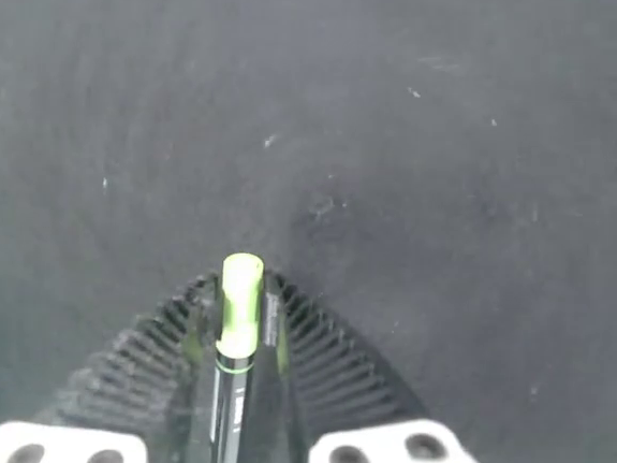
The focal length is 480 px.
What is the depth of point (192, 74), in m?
0.14
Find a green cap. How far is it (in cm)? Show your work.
Position in the image: (244, 269)
Endpoints: (235, 358), (244, 253)
Size in pixels = sqrt((244 - 235)^2 + (358 - 253)^2) = 105 px
Physical size: about 2.9 cm
Distance from the camera = focal length * physical size / size in pixels = 480 * 2.9 / 105 = 13.3 cm
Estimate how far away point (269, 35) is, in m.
0.14
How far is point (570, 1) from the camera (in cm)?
13.9
